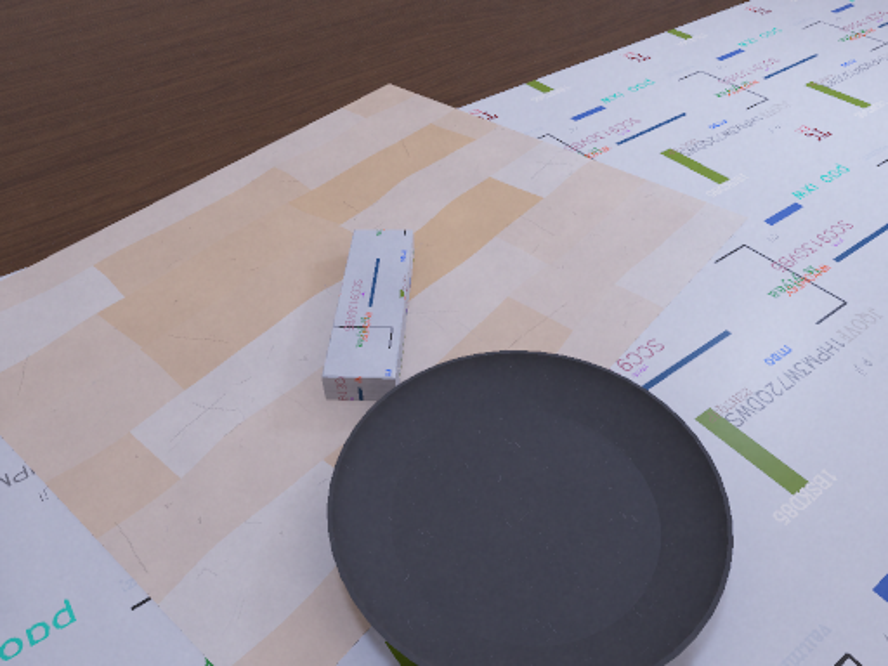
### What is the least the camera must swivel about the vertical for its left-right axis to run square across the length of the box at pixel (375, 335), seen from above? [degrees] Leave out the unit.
3

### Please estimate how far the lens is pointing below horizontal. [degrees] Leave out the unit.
44

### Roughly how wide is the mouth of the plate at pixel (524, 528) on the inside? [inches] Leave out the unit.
7.8

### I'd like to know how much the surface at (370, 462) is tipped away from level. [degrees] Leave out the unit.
32

